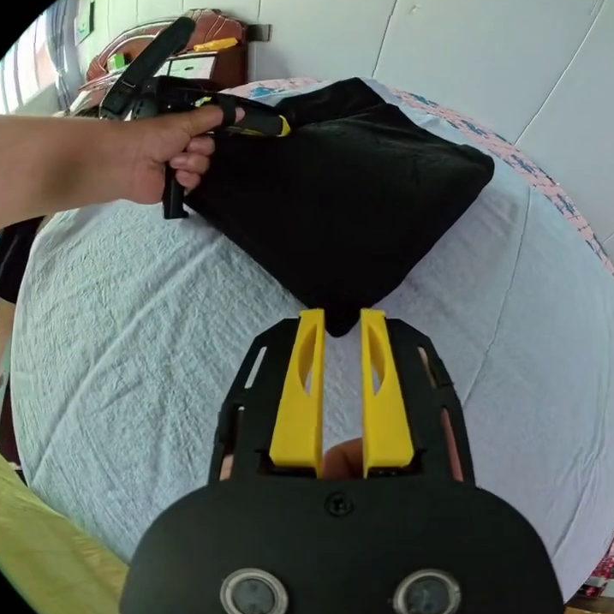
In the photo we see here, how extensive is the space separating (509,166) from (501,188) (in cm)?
22.7

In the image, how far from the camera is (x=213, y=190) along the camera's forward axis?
0.853 ft

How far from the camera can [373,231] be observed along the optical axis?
24.3cm

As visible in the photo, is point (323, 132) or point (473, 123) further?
point (473, 123)

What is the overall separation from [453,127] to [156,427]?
3.050 ft

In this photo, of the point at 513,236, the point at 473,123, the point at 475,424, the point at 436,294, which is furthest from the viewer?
the point at 473,123

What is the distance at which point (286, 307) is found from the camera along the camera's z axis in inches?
9.14

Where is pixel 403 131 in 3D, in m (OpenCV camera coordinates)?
(0.154, -0.310, 0.328)

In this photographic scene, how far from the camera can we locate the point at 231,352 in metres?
0.212

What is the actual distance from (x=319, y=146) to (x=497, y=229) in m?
0.318

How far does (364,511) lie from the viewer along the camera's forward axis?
1.55 inches

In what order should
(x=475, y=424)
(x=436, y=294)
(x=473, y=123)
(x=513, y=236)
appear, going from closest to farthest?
(x=475, y=424), (x=436, y=294), (x=513, y=236), (x=473, y=123)

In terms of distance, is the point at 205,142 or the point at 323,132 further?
the point at 323,132

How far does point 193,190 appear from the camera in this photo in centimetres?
26.3

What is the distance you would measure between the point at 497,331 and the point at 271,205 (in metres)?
0.306

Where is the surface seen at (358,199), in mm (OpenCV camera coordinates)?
(57, -126, 259)

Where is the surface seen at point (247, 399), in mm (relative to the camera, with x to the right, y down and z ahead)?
(-21, 31, 77)

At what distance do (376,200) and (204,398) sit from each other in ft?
0.906

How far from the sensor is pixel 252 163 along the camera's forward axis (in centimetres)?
27.2

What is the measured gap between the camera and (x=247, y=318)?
0.226 metres

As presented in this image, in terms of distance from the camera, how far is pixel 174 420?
0.599ft

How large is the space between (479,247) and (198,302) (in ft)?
1.225

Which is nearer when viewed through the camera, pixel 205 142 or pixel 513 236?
pixel 205 142
